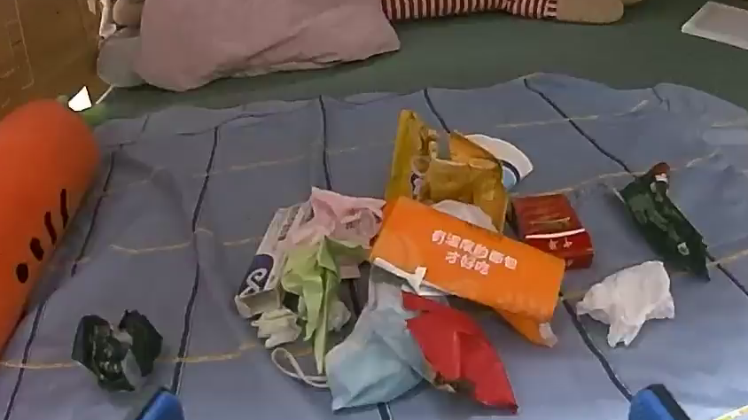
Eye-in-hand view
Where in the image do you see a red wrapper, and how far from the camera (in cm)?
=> (466, 355), 34 cm
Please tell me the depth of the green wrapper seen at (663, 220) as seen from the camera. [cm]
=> 46
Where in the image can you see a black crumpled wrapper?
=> (116, 348)
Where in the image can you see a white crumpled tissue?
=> (630, 299)
